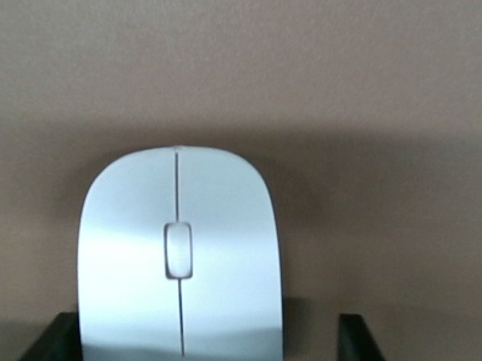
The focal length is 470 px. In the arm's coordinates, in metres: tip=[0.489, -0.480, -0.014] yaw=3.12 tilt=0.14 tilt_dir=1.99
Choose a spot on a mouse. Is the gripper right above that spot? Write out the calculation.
Mouse: pixel (179, 299)
Spot straight below the gripper: (210, 329)
Error right in the picture ≈ -0.008 m
Error up in the picture ≈ 0.025 m
Picture right, in the arm's axes = (cos(yaw), sin(yaw)) = (cos(3.12), sin(3.12)) = (-1.000, 0.022)
Picture up, in the arm's axes = (-sin(yaw), cos(yaw)) = (-0.022, -1.000)
Move = error right × picture right + error up × picture up = -0.008 × (-1.000, 0.022) + 0.025 × (-0.022, -1.000) = (0.007, -0.025) m
Target = tip + move = (0.489, -0.480) + (0.007, -0.025) = (0.496, -0.505) m
Distance to move = √(0.007² + (-0.025)²) = 0.026 m
Lined up (within 0.02 m)? 0.026 ≥ 0.02, so no
